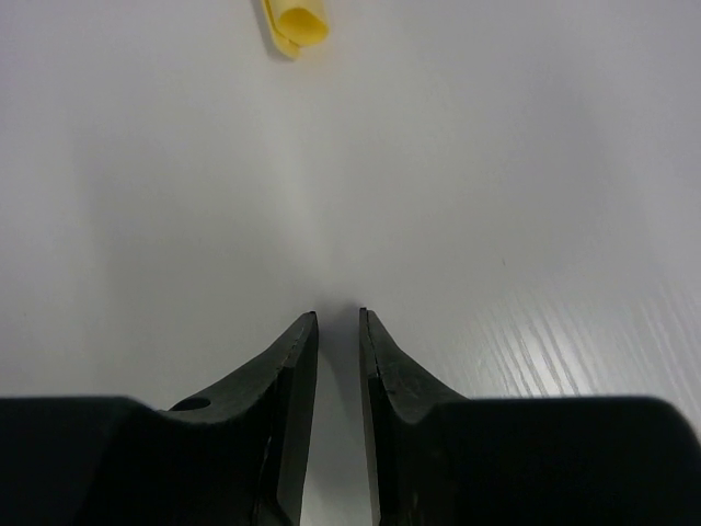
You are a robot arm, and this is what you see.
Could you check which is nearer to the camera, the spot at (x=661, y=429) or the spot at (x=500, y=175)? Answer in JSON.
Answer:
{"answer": "spot at (x=661, y=429)"}
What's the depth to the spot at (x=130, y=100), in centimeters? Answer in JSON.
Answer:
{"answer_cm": 16.6}
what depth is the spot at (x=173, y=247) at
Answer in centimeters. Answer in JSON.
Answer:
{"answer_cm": 15.7}
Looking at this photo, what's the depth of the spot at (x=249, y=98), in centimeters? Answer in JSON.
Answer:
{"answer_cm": 16.4}
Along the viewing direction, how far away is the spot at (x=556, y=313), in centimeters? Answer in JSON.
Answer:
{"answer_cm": 14.8}
